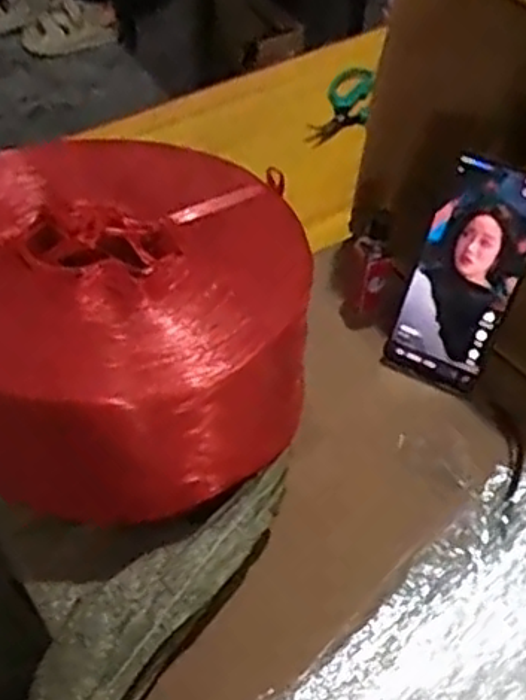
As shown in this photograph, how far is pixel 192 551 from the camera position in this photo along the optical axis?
50.7cm

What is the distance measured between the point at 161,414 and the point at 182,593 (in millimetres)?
108

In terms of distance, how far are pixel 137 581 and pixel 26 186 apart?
28.0 cm

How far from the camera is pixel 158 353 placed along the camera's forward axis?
49.0 cm

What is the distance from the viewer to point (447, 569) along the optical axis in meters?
0.504

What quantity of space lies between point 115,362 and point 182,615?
15.4 cm

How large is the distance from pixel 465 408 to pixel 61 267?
310 millimetres

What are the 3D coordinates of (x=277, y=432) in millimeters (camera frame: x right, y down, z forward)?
(10, 58, 579)

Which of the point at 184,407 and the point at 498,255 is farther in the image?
the point at 498,255

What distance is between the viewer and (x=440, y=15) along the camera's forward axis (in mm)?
640

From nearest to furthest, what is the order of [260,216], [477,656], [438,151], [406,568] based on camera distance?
1. [477,656]
2. [406,568]
3. [260,216]
4. [438,151]

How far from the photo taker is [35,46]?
84.02 inches

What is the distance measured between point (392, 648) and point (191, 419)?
17.8 cm

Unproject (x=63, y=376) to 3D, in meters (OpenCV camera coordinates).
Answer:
(-0.113, 0.015, 0.478)

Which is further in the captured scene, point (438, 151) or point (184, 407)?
point (438, 151)

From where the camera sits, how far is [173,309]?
514mm

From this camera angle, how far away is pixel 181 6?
2252mm

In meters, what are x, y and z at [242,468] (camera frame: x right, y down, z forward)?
(-0.014, 0.080, 0.560)

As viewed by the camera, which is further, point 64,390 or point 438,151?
point 438,151

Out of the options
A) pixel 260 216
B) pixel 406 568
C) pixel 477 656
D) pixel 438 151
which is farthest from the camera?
pixel 438 151

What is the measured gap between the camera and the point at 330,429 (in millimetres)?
621

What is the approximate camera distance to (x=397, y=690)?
0.452 meters

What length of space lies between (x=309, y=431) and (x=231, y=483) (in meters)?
0.086
